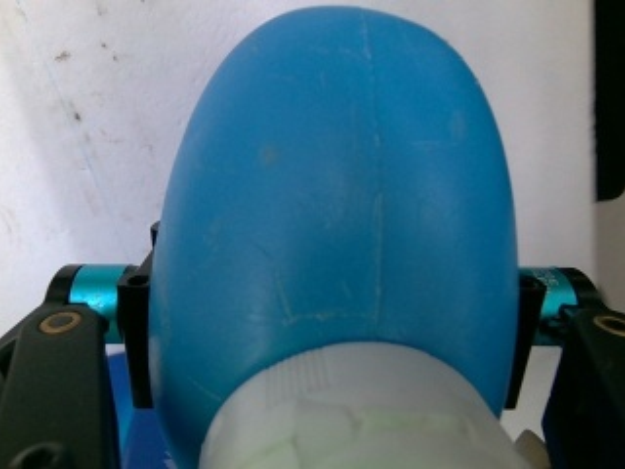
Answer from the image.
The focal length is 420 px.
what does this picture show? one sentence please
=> a close-up of a smooth blue bottle-like object with a whitish cap, held between black gripper jaws with teal parts against a pale, marked surface.
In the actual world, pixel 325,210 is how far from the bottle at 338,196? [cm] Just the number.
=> 0.3
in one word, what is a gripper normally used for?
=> grasping
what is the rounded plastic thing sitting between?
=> it's between the two black gripper fingers.
